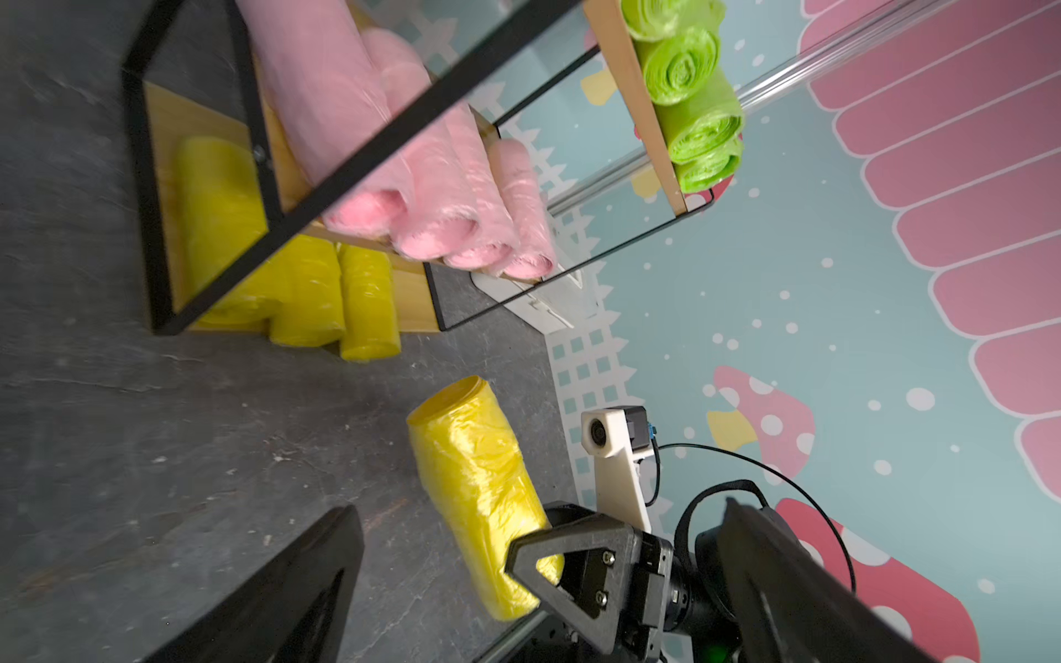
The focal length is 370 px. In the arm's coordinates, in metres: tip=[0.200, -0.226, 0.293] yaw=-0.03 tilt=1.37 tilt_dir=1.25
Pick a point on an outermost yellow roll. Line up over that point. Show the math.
Outermost yellow roll: pixel (466, 447)
Spot straight below the gripper: (137, 617)
Offset right in the picture: about 0.046 m
Offset up in the picture: about 0.059 m
Picture right, in the arm's axes = (cos(yaw), sin(yaw)) = (cos(-0.03), sin(-0.03)) = (1.000, -0.030)
Picture up, in the arm's axes = (-sin(yaw), cos(yaw)) = (0.030, 1.000)
Move = offset right * picture right + offset up * picture up = 0.046 * (1.000, -0.030) + 0.059 * (0.030, 1.000) = (0.048, 0.058) m
New position = tip + move = (0.200, -0.226) + (0.048, 0.058) = (0.248, -0.168) m
Distance to move = sqrt(0.048^2 + 0.058^2) = 0.075 m
Lined up to begin with (within 0.02 m)? 0.075 >= 0.02, so no
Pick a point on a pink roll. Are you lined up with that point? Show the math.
Pink roll: pixel (532, 263)
Spot straight below the gripper: (137, 617)
Offset right in the picture: about 0.098 m
Offset up in the picture: about 0.254 m
Picture right, in the arm's axes = (cos(yaw), sin(yaw)) = (cos(-0.03), sin(-0.03)) = (1.000, -0.030)
Picture up, in the arm's axes = (-sin(yaw), cos(yaw)) = (0.030, 1.000)
Move = offset right * picture right + offset up * picture up = 0.098 * (1.000, -0.030) + 0.254 * (0.030, 1.000) = (0.106, 0.251) m
New position = tip + move = (0.200, -0.226) + (0.106, 0.251) = (0.306, 0.025) m
Distance to move = sqrt(0.106^2 + 0.251^2) = 0.272 m
Lined up (within 0.02 m)? 0.272 >= 0.02, so no
